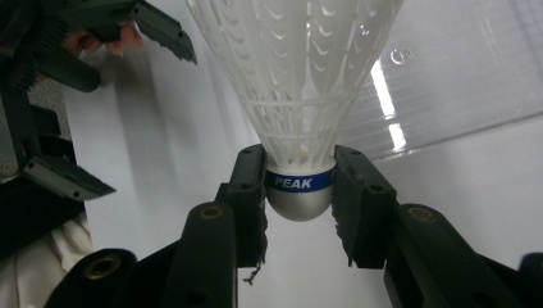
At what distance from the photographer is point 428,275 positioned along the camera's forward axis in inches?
2.09

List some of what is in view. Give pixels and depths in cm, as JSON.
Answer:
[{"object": "white shuttlecock", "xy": [301, 82], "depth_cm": 6.9}]

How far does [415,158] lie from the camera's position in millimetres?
228

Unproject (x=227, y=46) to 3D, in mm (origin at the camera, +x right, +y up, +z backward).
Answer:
(-11, 26, -68)

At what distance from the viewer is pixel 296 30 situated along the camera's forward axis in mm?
60

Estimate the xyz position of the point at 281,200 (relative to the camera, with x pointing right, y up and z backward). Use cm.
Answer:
(0.3, -1.5, -9.1)

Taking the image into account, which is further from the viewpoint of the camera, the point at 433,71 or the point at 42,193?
the point at 42,193

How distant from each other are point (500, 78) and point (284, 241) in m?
0.222

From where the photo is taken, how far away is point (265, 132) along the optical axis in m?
0.082

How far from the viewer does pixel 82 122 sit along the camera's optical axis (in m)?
0.264

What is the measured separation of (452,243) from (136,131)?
25.9cm

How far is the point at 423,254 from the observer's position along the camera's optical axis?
57mm

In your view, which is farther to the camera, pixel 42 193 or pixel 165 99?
pixel 42 193

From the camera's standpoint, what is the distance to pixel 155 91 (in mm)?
259

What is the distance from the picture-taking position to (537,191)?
0.710 ft

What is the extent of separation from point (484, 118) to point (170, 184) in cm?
27.0

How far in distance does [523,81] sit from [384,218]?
0.790ft

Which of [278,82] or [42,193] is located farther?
[42,193]
